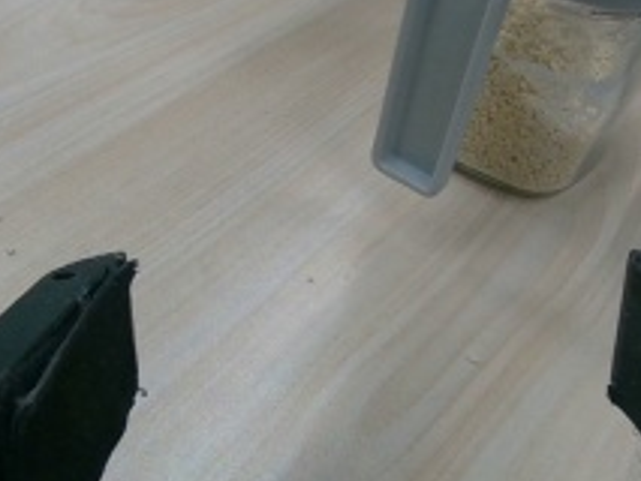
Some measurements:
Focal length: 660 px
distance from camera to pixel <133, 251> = 18.6cm
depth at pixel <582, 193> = 21.5cm
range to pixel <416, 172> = 17.5cm
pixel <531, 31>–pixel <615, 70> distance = 2.7cm
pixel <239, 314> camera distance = 17.6cm
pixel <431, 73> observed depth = 15.9cm
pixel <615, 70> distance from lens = 17.5cm
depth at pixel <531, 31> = 17.0cm
